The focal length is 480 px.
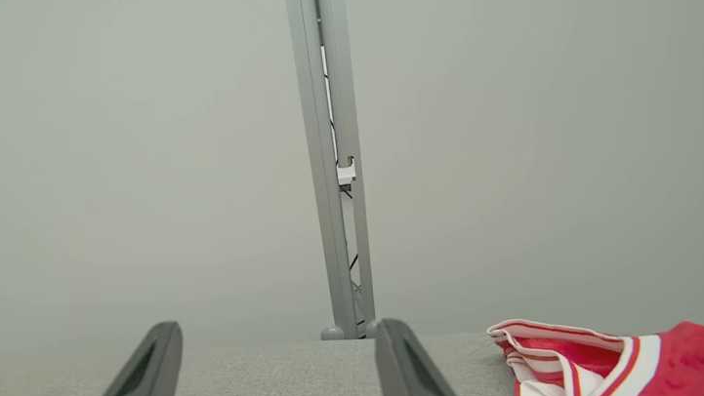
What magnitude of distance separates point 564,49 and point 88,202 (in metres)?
0.703

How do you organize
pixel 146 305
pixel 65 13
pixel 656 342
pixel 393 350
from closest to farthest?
pixel 393 350
pixel 656 342
pixel 65 13
pixel 146 305

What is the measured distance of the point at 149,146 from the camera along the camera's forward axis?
0.708 m

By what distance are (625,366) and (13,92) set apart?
82.3cm

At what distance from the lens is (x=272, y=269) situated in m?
0.748

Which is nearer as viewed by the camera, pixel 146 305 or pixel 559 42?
pixel 559 42

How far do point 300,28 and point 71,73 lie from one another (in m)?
0.338

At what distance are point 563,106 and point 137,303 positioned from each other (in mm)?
701

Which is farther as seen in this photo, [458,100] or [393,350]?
[458,100]

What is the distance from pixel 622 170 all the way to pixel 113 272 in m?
0.768

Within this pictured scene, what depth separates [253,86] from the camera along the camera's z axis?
27.26 inches

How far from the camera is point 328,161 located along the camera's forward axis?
0.717 meters

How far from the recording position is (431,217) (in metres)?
0.732

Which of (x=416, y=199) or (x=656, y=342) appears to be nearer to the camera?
(x=656, y=342)

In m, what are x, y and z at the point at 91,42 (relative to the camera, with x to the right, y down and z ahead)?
(-0.369, -0.222, 0.677)

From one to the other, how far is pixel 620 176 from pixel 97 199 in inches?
29.76

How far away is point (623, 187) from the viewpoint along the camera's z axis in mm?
710

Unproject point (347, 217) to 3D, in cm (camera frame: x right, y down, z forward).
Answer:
(-0.9, 3.1, 74.0)

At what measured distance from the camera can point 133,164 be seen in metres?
0.714

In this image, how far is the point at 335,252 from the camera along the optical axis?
0.744 m

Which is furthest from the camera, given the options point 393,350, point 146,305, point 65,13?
point 146,305

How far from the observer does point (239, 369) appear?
416mm

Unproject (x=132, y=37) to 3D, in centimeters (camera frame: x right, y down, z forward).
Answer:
(-30.7, -22.4, 67.7)
